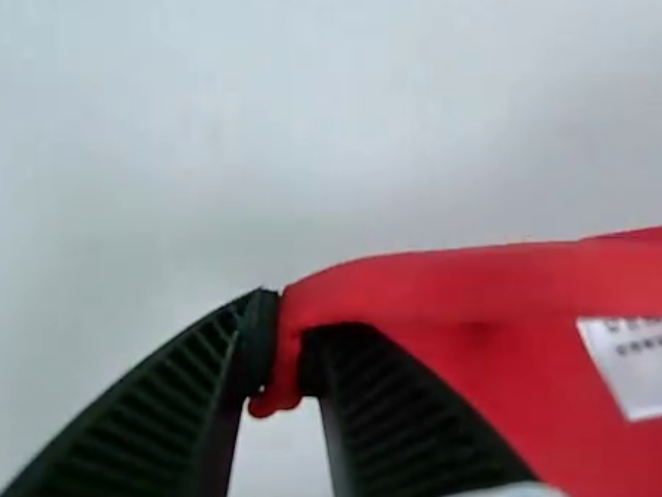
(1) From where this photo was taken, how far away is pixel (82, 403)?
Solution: About 306 millimeters.
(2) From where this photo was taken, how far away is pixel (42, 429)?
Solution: About 307 millimeters.
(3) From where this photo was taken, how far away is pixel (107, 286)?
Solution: About 318 millimeters.
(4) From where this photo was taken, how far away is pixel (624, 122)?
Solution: About 281 millimeters.
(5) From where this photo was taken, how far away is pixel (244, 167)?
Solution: About 317 millimeters.
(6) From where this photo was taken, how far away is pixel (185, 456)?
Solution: About 93 millimeters.
